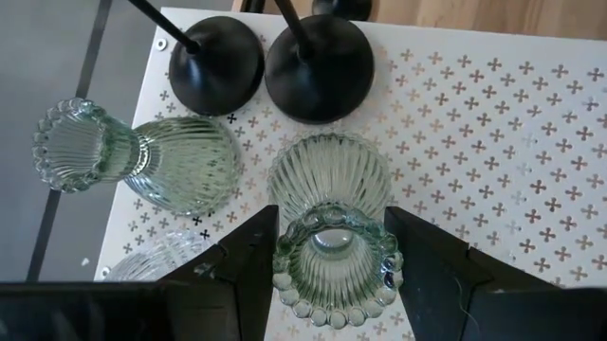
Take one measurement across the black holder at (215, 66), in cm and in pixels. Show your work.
True size: about 4.9 cm
Edge pixels: (171, 60), (245, 24)
Size in the image = sqrt((245 - 171)^2 + (60 - 24)^2) = 82 px
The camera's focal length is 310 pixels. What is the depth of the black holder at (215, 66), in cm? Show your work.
Depth = focal length * true size / size in the image = 310 * 4.9 / 82 = 18.5 cm
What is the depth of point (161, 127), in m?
0.16
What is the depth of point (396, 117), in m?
0.16
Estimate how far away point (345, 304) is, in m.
0.09
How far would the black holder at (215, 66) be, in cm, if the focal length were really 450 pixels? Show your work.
Depth = focal length * true size / size in the image = 450 * 4.9 / 82 = 26.9 cm
